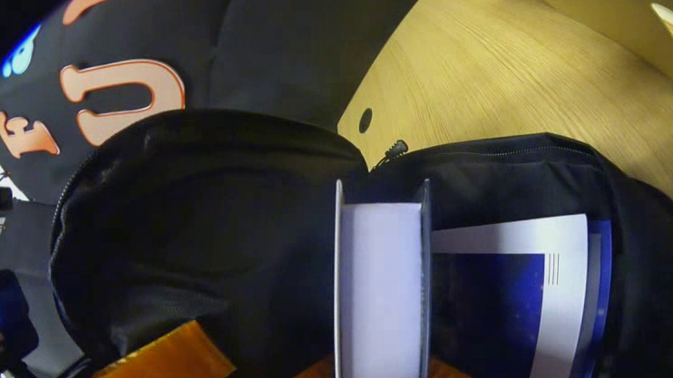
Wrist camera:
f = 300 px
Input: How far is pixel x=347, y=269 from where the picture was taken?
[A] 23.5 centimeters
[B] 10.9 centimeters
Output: B
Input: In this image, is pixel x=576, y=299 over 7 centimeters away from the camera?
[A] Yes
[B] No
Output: A
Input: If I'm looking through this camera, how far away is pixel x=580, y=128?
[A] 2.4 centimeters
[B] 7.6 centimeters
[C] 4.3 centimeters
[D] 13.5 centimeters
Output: D
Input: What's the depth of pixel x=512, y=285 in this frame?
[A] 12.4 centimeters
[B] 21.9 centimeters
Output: A
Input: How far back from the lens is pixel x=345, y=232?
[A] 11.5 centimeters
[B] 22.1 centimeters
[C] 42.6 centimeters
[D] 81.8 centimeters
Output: A
